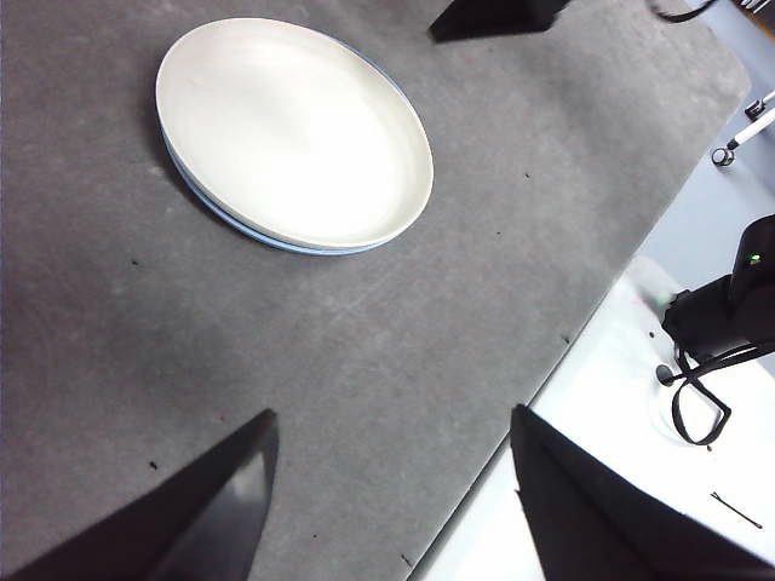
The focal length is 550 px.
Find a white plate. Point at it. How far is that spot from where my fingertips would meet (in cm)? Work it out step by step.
Where the fingertips would meet: pixel (401, 423), depth ≈ 12.3 cm
White plate: pixel (283, 124), depth ≈ 42.3 cm
Ahead = object depth − fingertip depth = 42.3 − 12.3 = 30.0 cm
Right of the fingertips ≈ -8.7 cm
Down from the fingertips ≈ -15.8 cm
Straight-line distance = √(ahead² + right² + down²) = √(30.0² + (-8.7)² + (-15.8)²) = 35.0 cm
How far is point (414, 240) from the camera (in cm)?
43.9
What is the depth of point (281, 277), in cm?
37.8
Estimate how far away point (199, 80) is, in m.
0.392
